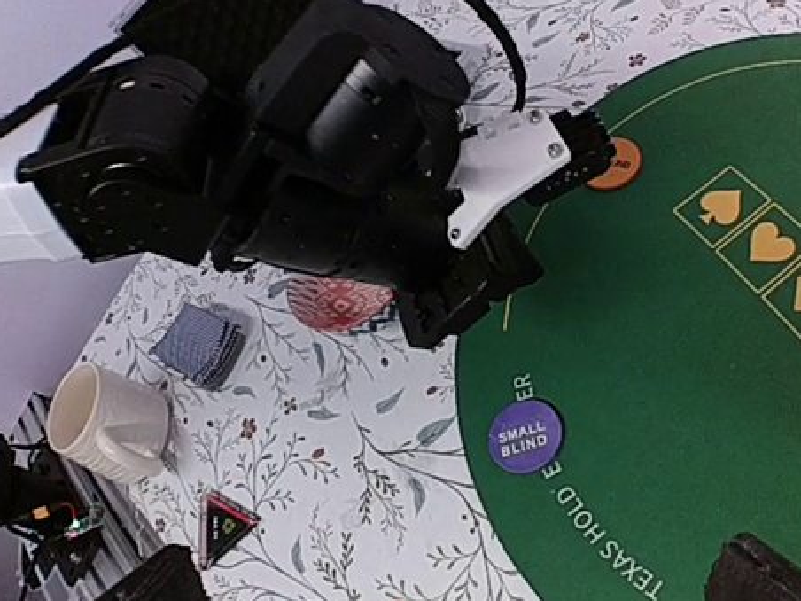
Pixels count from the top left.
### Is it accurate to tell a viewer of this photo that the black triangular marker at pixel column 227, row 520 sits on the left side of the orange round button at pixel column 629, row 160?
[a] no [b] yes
[b] yes

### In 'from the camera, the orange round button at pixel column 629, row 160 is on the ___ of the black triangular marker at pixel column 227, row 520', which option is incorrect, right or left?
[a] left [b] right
[a] left

